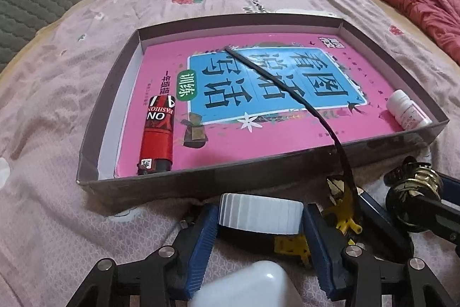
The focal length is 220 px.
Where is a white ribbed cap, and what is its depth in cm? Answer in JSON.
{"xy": [259, 214], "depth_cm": 10.5}
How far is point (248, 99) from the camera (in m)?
0.18
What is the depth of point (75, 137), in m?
0.15
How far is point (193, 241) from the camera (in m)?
0.08
